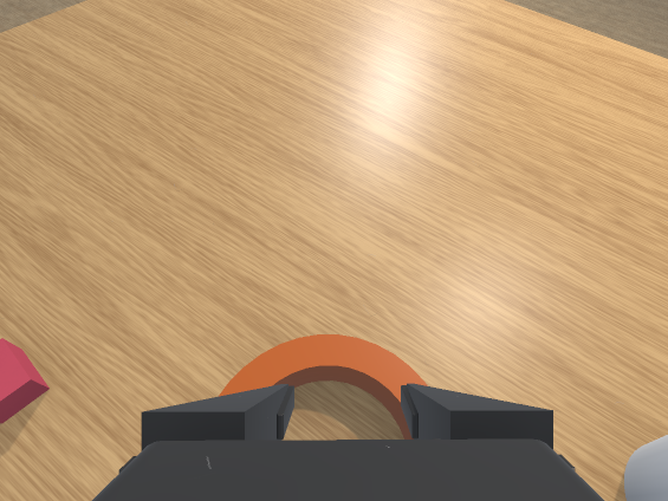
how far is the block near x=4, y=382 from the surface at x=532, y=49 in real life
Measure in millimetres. 484 millimetres.
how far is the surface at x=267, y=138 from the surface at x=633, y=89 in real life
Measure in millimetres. 346 millimetres.
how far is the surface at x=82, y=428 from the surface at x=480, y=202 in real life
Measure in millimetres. 259 millimetres.
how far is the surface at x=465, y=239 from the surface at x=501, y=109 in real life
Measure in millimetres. 152 millimetres.
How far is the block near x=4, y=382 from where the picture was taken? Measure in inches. 7 inches.
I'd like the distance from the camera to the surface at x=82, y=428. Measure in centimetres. 18 centimetres.
